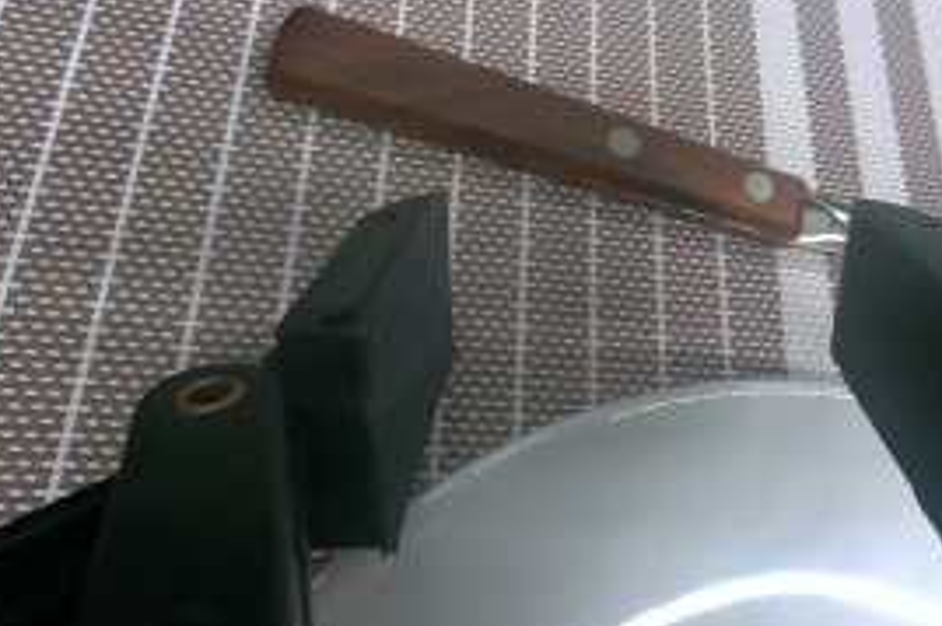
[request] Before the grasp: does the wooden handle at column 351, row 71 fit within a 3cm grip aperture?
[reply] yes
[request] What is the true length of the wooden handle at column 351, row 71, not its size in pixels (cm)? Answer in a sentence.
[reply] I'd put the wooden handle at column 351, row 71 at 9.7cm.
